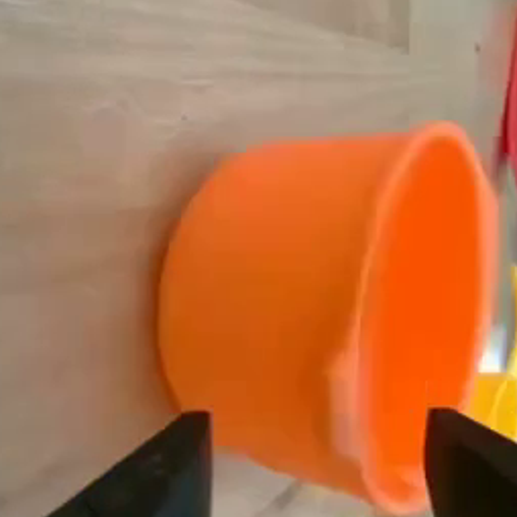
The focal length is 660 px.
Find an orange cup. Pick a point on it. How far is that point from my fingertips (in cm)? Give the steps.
Where the fingertips would meet: pixel (312, 445), depth ≈ 11.0 cm
Orange cup: pixel (334, 255), depth ≈ 11.3 cm
Forward = object depth − fingertip depth = 11.3 − 11.0 = 0.3 cm
Right of the fingertips ≈ 0.4 cm
Down from the fingertips ≈ -3.2 cm
Total distance = √(forward² + right² + down²) = √(0.3² + 0.4² + (-3.2)²) = 3.2 cm
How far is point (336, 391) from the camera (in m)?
0.114
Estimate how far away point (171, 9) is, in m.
0.139
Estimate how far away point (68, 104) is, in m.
0.120
